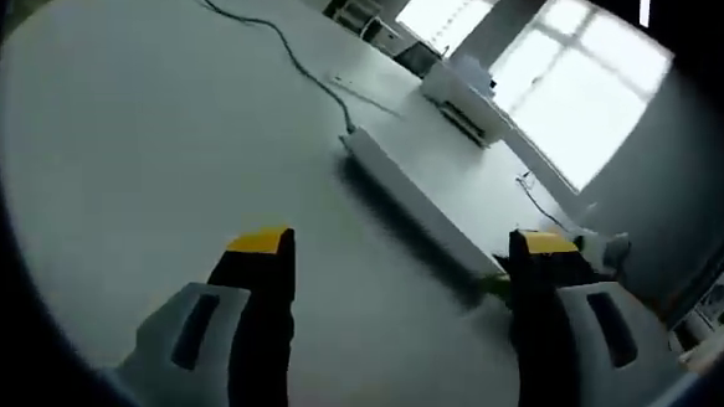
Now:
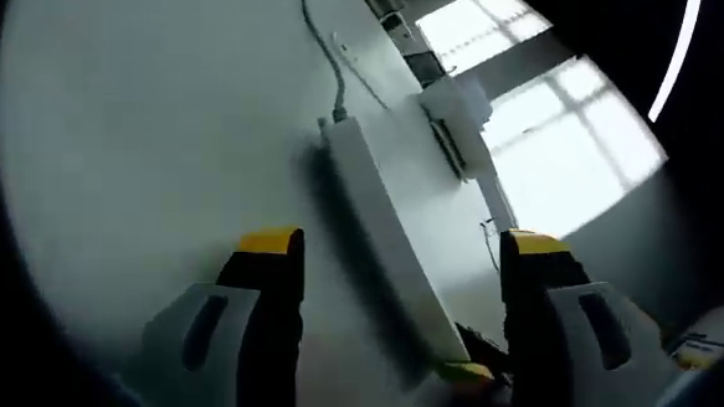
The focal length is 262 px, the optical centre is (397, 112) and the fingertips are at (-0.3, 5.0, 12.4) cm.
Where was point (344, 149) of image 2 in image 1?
[365, 154]
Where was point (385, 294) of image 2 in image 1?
[432, 248]
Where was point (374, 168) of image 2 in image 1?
[395, 166]
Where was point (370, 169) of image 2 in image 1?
[392, 167]
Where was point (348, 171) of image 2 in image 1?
[374, 170]
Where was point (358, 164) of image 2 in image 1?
[380, 164]
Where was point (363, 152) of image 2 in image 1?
[381, 155]
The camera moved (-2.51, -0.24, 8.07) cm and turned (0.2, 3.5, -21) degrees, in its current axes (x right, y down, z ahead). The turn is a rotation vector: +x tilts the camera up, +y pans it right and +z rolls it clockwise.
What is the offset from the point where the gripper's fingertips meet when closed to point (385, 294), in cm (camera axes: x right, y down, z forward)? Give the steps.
Match in image 1: (432, 248)
Lens distortion: too large to triangulate
Depth ≈ 18.2 cm
Right of the camera ≈ -1.0 cm
Down from the camera ≈ 15.5 cm
From the fingertips = (right, down, depth) - fingertips = (-1.0, 15.5, 18.2) - (-0.3, 5.0, 12.4) = (-0.7, 10.5, 5.8) cm
Between the fingers? no
